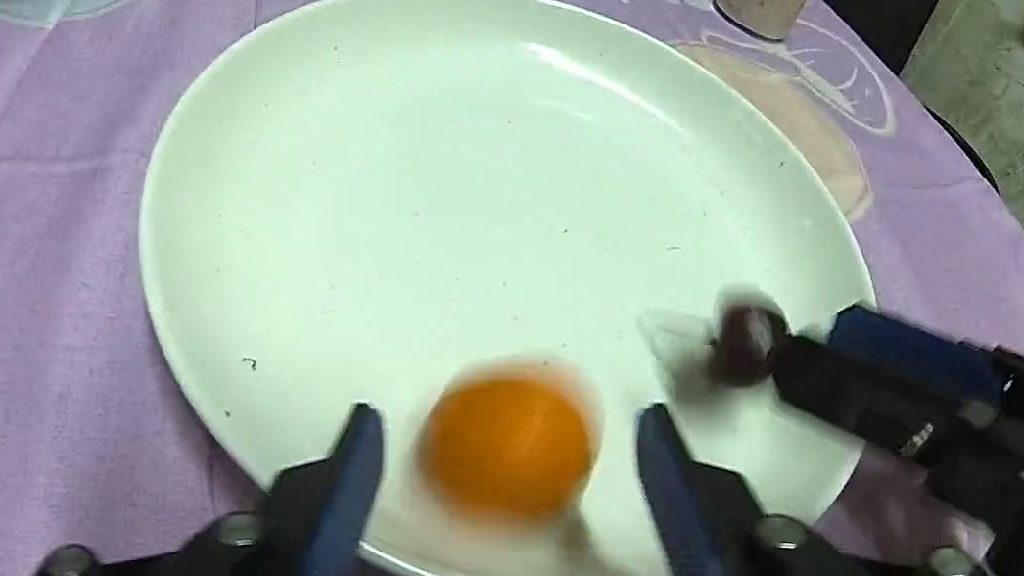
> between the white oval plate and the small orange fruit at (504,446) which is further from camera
the white oval plate
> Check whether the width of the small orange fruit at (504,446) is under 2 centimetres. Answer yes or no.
no
